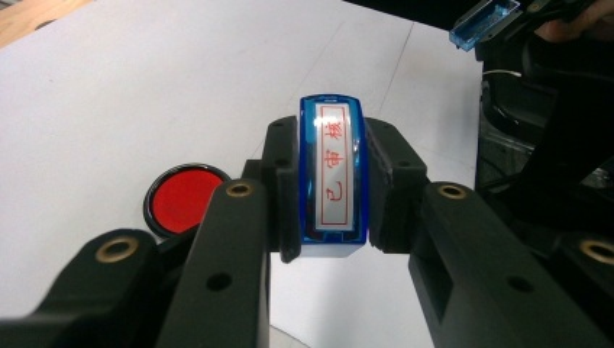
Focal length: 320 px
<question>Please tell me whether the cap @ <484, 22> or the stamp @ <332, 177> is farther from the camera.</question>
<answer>cap</answer>
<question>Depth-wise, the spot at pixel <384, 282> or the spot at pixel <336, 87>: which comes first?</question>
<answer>spot at pixel <384, 282></answer>
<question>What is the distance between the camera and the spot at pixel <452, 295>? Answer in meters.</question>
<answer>0.064</answer>
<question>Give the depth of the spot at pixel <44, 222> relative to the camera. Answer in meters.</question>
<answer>0.227</answer>
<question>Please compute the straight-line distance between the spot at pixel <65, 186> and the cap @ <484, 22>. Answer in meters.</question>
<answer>0.369</answer>
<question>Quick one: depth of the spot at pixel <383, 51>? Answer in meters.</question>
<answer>0.408</answer>
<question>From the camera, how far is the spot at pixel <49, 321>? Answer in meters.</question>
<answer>0.041</answer>
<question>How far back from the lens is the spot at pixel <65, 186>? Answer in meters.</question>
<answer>0.245</answer>
